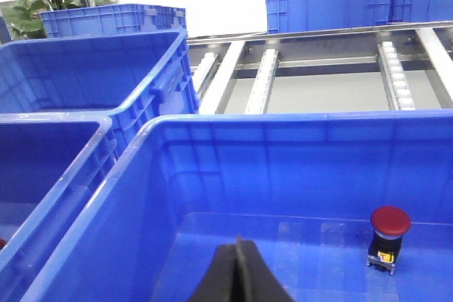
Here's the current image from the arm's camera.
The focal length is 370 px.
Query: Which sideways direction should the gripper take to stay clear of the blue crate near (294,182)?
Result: left
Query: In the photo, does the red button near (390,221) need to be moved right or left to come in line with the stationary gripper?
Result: left
